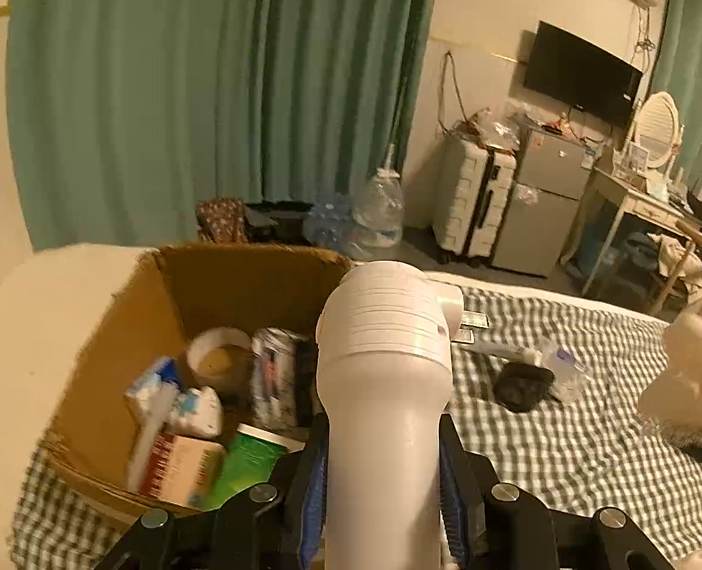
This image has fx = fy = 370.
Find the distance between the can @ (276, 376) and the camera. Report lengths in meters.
0.328
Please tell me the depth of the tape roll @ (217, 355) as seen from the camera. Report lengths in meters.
0.427
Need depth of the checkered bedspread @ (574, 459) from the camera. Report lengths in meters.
0.345
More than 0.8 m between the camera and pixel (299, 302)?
no
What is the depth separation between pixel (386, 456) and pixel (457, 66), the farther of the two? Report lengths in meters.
1.551
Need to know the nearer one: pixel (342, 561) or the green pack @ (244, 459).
pixel (342, 561)
